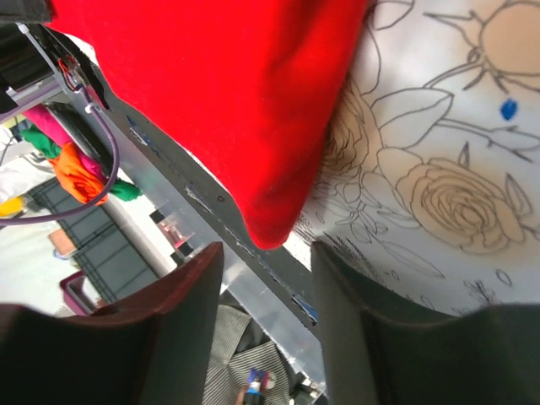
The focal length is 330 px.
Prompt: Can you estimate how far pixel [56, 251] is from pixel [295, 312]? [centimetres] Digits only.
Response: 239.8

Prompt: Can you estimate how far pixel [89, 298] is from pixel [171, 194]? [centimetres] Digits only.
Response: 205.0

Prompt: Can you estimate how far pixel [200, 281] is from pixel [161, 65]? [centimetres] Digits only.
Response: 8.0

